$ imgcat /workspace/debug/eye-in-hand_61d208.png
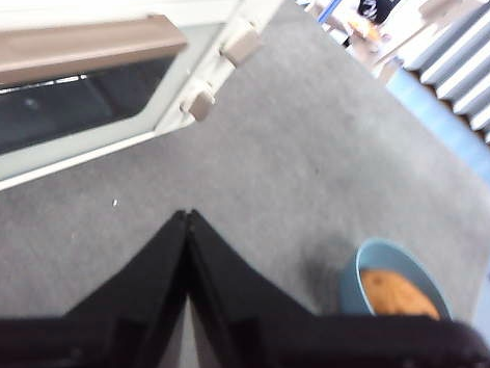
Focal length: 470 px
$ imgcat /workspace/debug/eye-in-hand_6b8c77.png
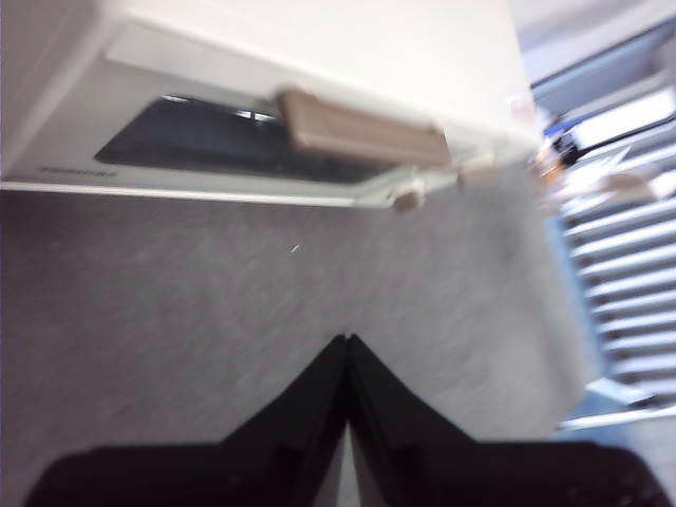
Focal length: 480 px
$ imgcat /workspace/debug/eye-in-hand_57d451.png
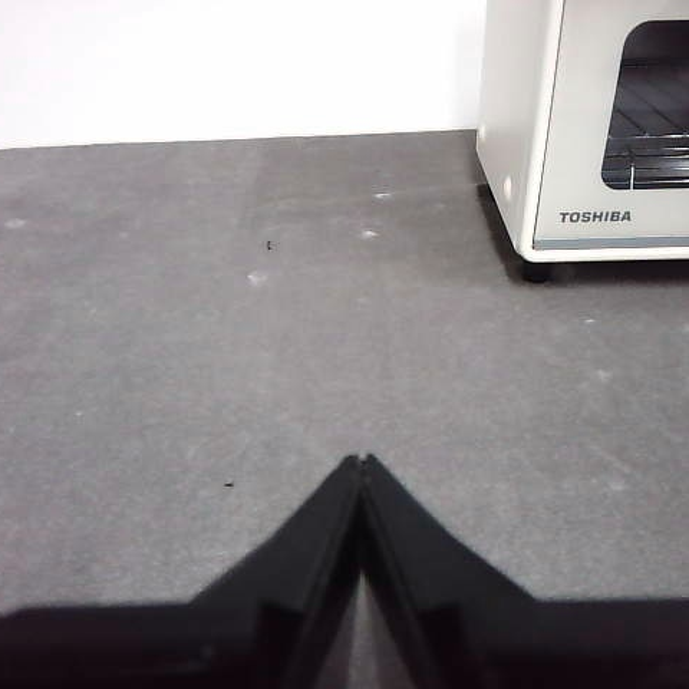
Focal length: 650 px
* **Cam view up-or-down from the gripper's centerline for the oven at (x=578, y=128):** Up
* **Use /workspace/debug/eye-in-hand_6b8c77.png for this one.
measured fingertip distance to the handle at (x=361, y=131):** 6.1 inches
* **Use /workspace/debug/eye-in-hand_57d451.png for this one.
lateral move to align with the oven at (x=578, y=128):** 4.6 inches to the right
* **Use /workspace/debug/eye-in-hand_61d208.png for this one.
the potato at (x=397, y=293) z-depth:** 17.2 inches
